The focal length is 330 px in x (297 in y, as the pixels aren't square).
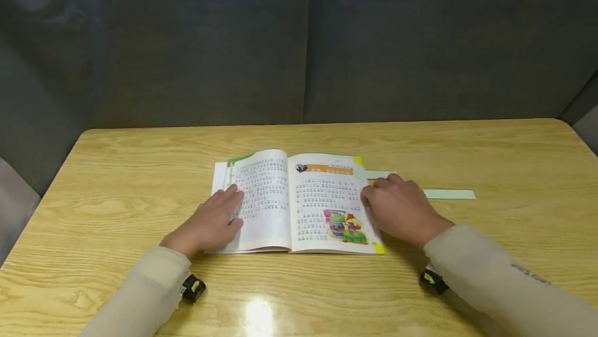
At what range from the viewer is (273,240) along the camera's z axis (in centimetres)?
51.2

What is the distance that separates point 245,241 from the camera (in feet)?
1.690

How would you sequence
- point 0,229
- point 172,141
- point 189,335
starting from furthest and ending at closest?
1. point 172,141
2. point 0,229
3. point 189,335

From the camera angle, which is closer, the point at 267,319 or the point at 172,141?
the point at 267,319

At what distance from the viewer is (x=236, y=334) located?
437 mm

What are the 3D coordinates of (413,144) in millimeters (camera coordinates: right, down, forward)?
(211, -50, 674)

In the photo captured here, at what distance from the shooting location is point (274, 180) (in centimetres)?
56.4

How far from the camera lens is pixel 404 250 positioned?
519 millimetres

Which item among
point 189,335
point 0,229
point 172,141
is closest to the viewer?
point 189,335

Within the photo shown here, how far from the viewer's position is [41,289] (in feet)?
1.502

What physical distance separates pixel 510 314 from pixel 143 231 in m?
0.495

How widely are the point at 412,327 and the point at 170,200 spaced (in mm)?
420

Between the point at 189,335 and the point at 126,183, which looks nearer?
the point at 189,335

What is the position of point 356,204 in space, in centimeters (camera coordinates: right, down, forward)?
(9.0, 6.5, 56.4)

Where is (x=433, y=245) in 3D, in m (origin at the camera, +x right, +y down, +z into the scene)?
(0.151, 0.097, 0.418)

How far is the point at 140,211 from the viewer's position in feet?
1.843

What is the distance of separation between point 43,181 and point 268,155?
0.453m

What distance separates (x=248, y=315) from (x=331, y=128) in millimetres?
434

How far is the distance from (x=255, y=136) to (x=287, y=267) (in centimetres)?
31.7

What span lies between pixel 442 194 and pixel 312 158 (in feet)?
0.718

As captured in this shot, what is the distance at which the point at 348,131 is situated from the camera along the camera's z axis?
70.8cm

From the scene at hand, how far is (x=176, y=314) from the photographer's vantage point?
17.59 inches

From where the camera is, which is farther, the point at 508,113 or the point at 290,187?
the point at 508,113
